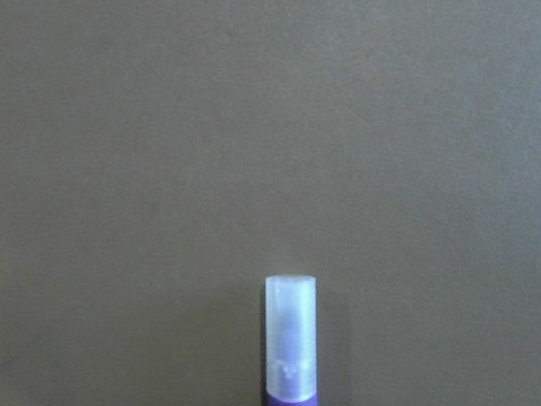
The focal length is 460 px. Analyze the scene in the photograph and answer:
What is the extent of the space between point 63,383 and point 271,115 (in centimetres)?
11.2

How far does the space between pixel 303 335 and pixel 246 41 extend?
0.318 feet

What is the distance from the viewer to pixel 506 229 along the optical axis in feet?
0.505

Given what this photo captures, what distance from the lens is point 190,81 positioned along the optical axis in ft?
0.500

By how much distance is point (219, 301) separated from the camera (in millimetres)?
152

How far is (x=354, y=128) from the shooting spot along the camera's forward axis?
153 mm

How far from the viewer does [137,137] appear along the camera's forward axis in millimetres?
152

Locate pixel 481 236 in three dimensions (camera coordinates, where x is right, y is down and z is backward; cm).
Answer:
(7.0, 1.1, -15.4)

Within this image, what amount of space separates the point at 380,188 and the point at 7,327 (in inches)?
5.17

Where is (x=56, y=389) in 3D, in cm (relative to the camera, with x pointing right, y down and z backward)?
(-7.0, 6.1, -15.1)

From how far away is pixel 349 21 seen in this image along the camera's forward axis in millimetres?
153

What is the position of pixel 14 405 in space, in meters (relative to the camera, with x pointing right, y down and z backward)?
(-0.084, 0.067, -0.151)

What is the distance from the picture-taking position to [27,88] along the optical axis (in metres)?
0.152

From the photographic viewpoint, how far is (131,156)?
0.499 feet

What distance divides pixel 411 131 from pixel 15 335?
0.147 meters

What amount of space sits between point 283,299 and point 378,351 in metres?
0.039

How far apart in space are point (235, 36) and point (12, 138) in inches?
3.19

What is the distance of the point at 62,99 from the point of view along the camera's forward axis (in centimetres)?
15.2
